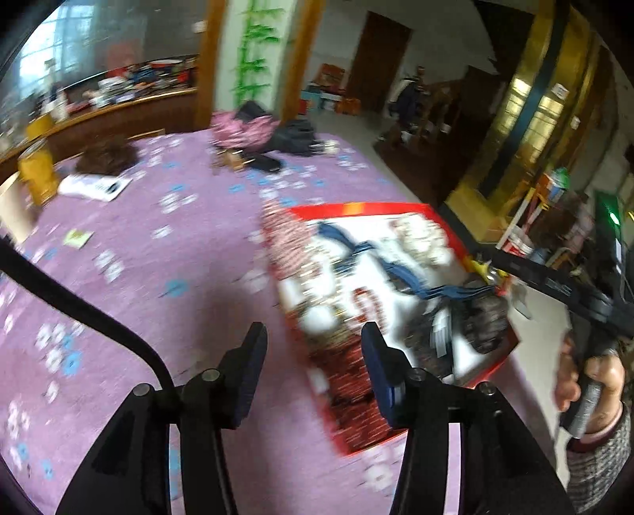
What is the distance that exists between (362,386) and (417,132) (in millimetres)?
3031

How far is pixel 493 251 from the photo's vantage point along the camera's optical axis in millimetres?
198

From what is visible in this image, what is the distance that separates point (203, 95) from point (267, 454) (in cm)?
75.2

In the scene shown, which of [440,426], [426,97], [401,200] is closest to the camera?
[440,426]

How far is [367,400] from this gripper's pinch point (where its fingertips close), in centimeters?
8.1

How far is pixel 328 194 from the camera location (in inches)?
15.12

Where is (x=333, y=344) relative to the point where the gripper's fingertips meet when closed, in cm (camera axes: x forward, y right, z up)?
(6.2, 1.6, -3.0)

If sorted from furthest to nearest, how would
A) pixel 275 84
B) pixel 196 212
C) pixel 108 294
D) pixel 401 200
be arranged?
1. pixel 275 84
2. pixel 401 200
3. pixel 196 212
4. pixel 108 294

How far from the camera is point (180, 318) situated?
202mm

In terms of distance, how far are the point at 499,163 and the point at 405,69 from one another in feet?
11.79

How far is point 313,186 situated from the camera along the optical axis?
390mm

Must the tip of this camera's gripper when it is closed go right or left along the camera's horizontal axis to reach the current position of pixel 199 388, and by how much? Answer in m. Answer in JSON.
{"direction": "left", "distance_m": 0.038}

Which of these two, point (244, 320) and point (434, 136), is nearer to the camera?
point (244, 320)

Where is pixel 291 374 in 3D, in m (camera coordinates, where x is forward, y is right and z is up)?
(0.194, -0.020, -0.094)

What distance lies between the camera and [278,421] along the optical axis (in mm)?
165

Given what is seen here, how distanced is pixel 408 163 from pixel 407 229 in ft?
7.94

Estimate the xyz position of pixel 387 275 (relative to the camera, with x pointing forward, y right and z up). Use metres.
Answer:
(0.277, 0.085, -0.012)

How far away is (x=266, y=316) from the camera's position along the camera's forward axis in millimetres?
226

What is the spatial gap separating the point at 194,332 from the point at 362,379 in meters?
0.15

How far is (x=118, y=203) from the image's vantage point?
0.890 feet

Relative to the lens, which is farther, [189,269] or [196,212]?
[196,212]

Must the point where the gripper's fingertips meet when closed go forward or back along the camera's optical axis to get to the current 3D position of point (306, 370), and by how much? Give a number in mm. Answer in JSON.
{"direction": "forward", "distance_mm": 67}

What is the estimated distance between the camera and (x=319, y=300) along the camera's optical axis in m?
0.24

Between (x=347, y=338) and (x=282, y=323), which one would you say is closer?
(x=347, y=338)

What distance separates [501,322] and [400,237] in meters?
0.18

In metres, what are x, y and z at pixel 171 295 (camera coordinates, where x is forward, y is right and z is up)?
(0.214, -0.144, -0.031)

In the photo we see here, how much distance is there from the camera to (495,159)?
123.4 centimetres
